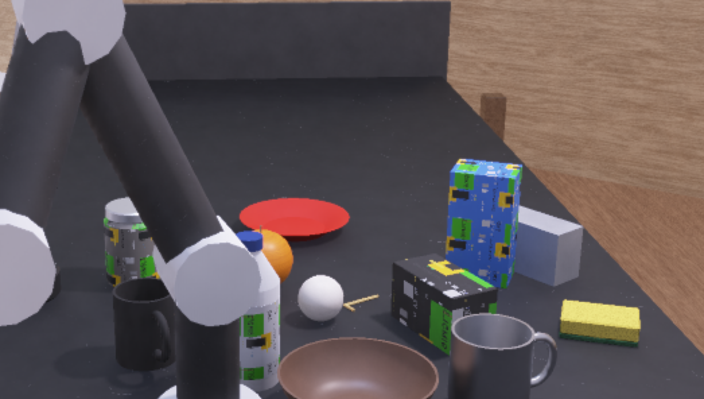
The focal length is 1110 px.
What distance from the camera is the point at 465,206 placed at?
147.7 centimetres

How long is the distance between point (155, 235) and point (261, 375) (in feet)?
0.852

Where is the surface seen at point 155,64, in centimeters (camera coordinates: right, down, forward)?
(-46.9, -32.3, 262.2)

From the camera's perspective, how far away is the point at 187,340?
105.6 centimetres

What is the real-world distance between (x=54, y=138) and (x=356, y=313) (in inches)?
24.19

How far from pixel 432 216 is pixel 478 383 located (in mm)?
645

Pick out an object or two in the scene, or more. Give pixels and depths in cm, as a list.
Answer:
- ball [321, 298]: 135.1 cm
- box [483, 219]: 147.5 cm
- plate [295, 217]: 172.9 cm

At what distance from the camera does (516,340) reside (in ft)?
3.920

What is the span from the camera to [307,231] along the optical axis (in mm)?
1673

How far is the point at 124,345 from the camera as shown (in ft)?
4.064

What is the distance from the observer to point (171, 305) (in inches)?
48.85

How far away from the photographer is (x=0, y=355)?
126.8 centimetres

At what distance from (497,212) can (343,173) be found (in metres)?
0.543

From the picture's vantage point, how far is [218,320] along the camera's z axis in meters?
1.033

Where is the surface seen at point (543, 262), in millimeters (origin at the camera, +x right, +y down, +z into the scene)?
(257, 84, 1513)
